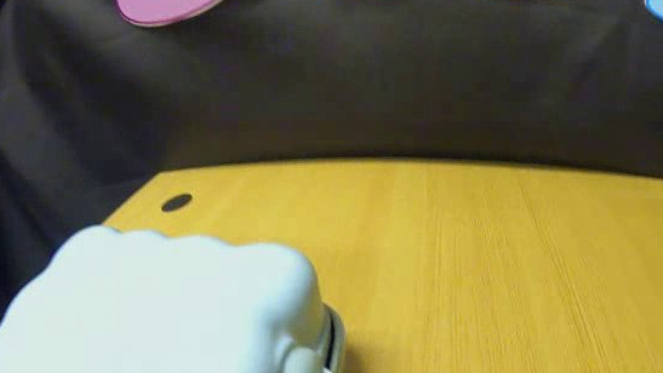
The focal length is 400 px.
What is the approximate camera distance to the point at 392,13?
0.446 m

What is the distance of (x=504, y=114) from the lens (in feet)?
1.605

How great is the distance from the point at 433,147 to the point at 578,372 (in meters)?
0.400

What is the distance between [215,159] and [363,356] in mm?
464

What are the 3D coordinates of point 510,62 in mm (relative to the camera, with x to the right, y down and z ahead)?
(213, -198, 446)

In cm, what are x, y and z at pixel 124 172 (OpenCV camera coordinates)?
(-38.7, -5.7, 65.9)

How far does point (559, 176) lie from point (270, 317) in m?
0.485

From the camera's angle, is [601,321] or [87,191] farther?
[87,191]

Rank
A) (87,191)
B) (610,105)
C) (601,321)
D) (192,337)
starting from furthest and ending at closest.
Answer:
(87,191)
(610,105)
(601,321)
(192,337)

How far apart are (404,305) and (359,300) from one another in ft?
0.126

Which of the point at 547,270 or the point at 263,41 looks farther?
the point at 263,41

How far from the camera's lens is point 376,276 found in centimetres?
33.5

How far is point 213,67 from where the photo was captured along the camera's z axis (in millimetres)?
528

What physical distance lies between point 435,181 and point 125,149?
529 mm

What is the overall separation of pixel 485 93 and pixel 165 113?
0.470 metres

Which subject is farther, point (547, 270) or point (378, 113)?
point (378, 113)

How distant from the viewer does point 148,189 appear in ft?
1.985

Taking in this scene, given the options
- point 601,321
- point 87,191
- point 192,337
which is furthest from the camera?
point 87,191

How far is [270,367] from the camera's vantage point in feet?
0.433

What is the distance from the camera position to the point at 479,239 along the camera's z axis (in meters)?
0.369

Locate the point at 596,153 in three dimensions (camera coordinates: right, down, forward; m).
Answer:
(0.380, -0.083, 0.482)

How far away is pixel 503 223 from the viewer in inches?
15.32

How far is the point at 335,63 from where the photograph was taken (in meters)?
0.502
